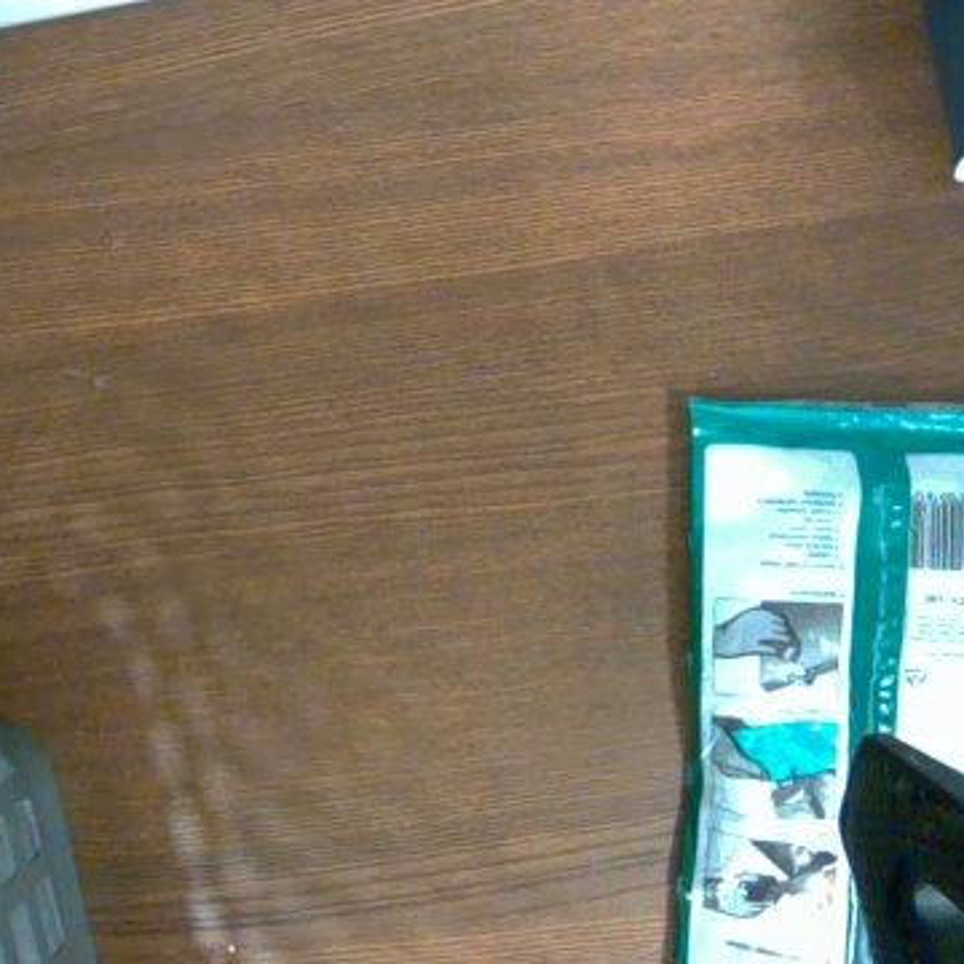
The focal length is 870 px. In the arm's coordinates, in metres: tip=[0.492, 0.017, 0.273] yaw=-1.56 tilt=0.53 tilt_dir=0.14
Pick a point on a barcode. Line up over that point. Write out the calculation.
Barcode: at (949, 518)
Where the gripper would land: (467, 605)
Error right in the image ≈ 0.192 m
Error up in the image ≈ 0.039 m
Image right, in the arm's axes = (cos(yaw), sin(yaw)) = (cos(-1.56), sin(-1.56)) = (0.011, -1.000)
Image up, in the arm's axes = (-sin(yaw), cos(yaw)) = (1.000, 0.011)
Move = error right × image right + error up × image up = 0.192 × (0.011, -1.000) + 0.039 × (1.000, 0.011) = (0.041, -0.192) m
Goal = tip + move = (0.492, 0.017) + (0.041, -0.192) = (0.533, -0.175) m
Length of the move = √(0.041² + (-0.192)²) = 0.196 m
Already lined up (within 0.02 m)? 0.196 ≥ 0.02, so no
